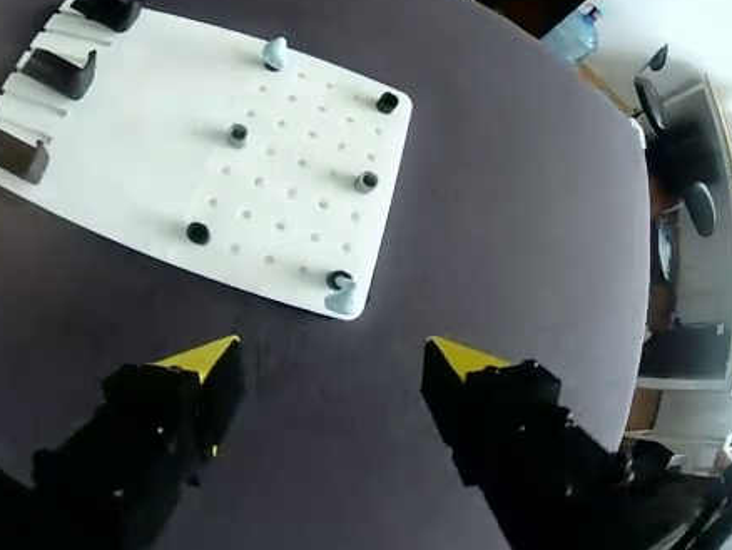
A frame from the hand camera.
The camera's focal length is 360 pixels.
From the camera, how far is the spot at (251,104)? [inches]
About 7 inches.
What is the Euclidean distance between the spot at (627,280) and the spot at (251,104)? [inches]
Straight line: 16 inches.
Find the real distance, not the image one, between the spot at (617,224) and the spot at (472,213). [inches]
They're about 9 inches apart.
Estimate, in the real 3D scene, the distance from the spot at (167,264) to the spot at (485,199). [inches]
Around 9 inches, point to point.
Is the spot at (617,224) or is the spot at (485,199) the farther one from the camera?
The more distant is the spot at (617,224).
